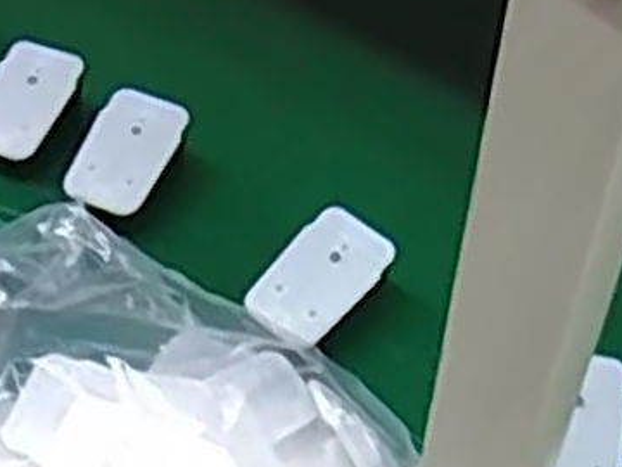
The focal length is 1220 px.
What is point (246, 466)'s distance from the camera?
1.554ft

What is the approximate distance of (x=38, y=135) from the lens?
65.1 cm

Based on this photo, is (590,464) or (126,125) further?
(126,125)

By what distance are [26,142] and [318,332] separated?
200 mm

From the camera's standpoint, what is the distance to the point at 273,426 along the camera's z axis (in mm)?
503

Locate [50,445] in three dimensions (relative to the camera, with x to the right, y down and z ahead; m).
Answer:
(-0.100, 0.081, 0.476)

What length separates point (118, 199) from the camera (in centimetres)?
61.5

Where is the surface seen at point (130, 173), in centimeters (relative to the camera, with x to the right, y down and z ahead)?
(-9.1, -3.0, 61.9)

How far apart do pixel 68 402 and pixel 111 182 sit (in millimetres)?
159

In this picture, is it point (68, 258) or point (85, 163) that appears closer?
point (68, 258)

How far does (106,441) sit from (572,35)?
26.3 cm

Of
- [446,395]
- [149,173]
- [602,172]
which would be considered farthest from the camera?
[149,173]

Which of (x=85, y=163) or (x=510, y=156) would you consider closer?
(x=510, y=156)

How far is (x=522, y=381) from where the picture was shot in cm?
37.2

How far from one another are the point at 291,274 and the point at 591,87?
0.976 ft

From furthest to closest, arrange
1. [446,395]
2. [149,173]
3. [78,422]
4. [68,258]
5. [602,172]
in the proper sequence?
[149,173] → [68,258] → [78,422] → [446,395] → [602,172]

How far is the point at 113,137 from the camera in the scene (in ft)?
2.065

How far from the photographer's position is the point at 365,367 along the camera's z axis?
1.829 feet

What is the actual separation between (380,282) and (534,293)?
0.227 metres

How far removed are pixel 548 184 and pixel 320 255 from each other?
266 mm

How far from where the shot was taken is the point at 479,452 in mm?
413

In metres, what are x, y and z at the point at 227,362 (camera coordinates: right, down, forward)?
(-0.036, 0.055, 0.524)

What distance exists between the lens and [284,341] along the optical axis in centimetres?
54.8
